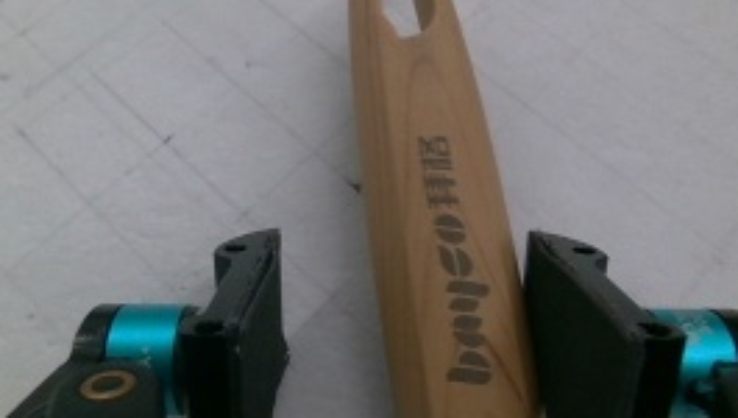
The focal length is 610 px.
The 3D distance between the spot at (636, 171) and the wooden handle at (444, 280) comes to 5.9cm.
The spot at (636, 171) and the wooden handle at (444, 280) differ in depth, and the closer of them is the wooden handle at (444, 280).
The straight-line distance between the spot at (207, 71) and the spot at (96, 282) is 5.1cm.
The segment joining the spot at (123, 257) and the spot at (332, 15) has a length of 7.1cm.
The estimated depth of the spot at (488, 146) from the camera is 10.4cm.
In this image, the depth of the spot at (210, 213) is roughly 11.9cm.
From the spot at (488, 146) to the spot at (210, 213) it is 5.5cm.
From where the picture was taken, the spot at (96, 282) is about 11.2cm away.
